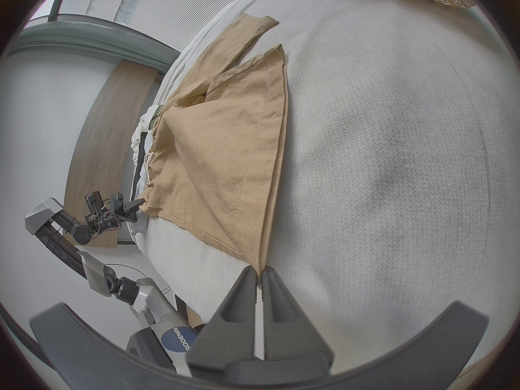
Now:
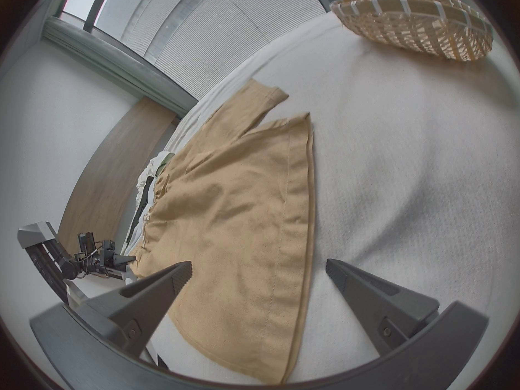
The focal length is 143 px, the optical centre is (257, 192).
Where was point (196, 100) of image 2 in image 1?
[179, 51]
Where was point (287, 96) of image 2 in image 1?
[277, 22]
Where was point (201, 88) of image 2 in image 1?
[182, 39]
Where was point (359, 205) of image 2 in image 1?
[345, 74]
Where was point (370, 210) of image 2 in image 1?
[355, 75]
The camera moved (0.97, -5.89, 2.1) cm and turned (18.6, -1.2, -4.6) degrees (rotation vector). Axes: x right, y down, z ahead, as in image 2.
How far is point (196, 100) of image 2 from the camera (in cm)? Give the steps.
Match in image 1: (179, 51)
Lens distortion: too large to triangulate
Depth by eye ≈ 118.5 cm
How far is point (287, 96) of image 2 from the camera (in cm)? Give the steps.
Match in image 1: (277, 22)
Lens distortion: too large to triangulate
Depth by eye ≈ 18.4 cm
